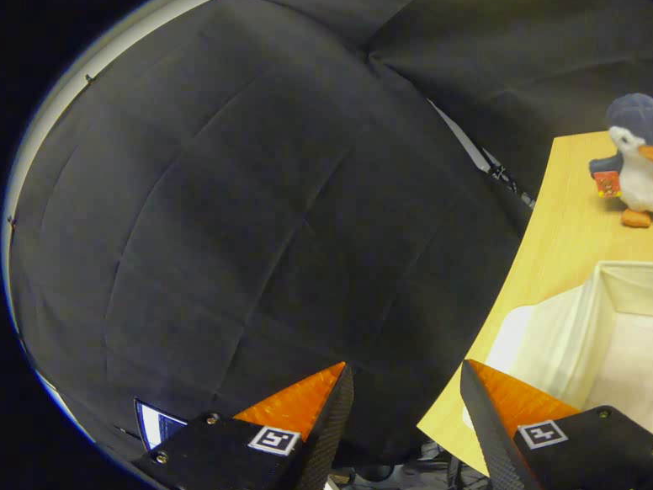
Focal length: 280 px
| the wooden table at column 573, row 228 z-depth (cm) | 34.3 |
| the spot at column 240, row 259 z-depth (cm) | 66.4 |
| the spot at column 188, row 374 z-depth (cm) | 62.5 |
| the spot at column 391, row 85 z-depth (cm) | 71.1 |
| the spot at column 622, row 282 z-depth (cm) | 14.2 |
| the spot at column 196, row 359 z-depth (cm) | 63.6 |
